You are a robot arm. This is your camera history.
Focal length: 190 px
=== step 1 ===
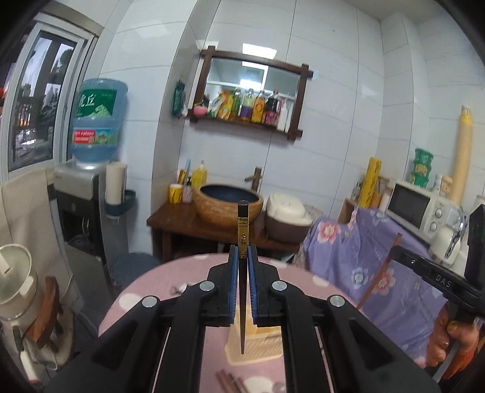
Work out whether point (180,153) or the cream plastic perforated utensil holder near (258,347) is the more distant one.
Farther: point (180,153)
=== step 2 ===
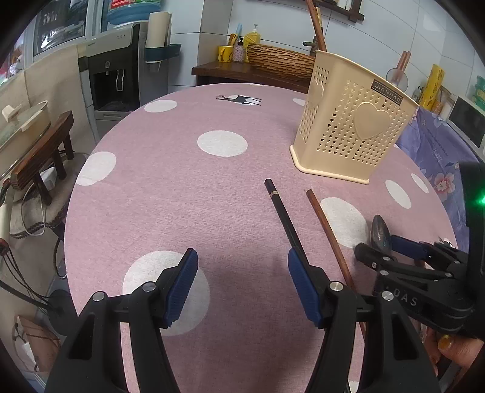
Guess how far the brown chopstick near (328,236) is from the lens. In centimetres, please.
Looks like 17.0 cm.
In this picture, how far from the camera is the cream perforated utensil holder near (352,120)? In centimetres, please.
Somewhere near 16.9 cm.
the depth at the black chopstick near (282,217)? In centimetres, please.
Looks like 17.7 cm.
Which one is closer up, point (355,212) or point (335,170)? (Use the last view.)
I'd say point (355,212).
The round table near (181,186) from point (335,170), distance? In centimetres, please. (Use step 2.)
That's roughly 19.9 cm.
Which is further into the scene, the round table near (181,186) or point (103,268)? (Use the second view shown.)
It's the round table near (181,186).
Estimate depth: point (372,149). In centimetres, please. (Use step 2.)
Roughly 19.8 cm.
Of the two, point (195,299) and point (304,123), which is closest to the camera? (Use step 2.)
Point (195,299) is in front.
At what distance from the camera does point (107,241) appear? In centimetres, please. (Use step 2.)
Somewhere near 13.3 cm.
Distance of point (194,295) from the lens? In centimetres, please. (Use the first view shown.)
The depth is 7.0 cm.
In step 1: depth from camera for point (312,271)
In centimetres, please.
About 85.0 cm from the camera.
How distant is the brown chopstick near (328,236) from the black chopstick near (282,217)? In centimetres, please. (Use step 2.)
Around 5.2 cm.
